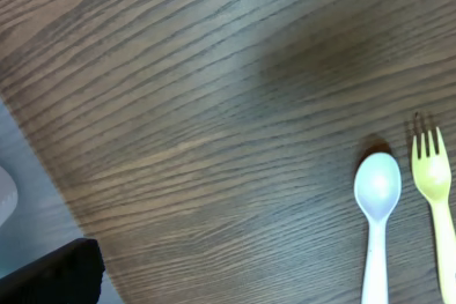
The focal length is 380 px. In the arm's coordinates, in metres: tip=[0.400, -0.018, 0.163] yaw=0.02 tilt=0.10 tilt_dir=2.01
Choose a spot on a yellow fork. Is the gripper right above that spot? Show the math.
Yellow fork: at (431, 165)
Spot straight below the gripper: (285, 91)
Gap right in the picture: about 0.101 m
Gap up in the picture: about -0.048 m
Picture right, in the arm's axes = (cos(yaw), sin(yaw)) = (cos(0.02), sin(0.02)) = (1.000, 0.020)
Picture up, in the arm's axes = (-sin(yaw), cos(yaw)) = (-0.020, 1.000)
Move = gap right * picture right + gap up * picture up = 0.101 * (1.000, 0.020) + (-0.048) * (-0.020, 1.000) = (0.102, -0.046) m
Goal = tip + move = (0.400, -0.018) + (0.102, -0.046) = (0.502, -0.064) m
Distance to move = sqrt(0.102^2 + (-0.046)^2) = 0.112 m
Lined up (within 0.02 m)? 0.112 >= 0.02, so no
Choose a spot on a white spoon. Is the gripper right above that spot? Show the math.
White spoon: at (379, 175)
Spot straight below the gripper: (285, 91)
Gap right in the picture: about 0.065 m
Gap up in the picture: about -0.055 m
Picture right, in the arm's axes = (cos(yaw), sin(yaw)) = (cos(0.02), sin(0.02)) = (1.000, 0.020)
Picture up, in the arm's axes = (-sin(yaw), cos(yaw)) = (-0.020, 1.000)
Move = gap right * picture right + gap up * picture up = 0.065 * (1.000, 0.020) + (-0.055) * (-0.020, 1.000) = (0.066, -0.054) m
Goal = tip + move = (0.400, -0.018) + (0.066, -0.054) = (0.466, -0.072) m
Distance to move = sqrt(0.066^2 + (-0.054)^2) = 0.085 m
Lined up (within 0.02 m)? 0.085 >= 0.02, so no
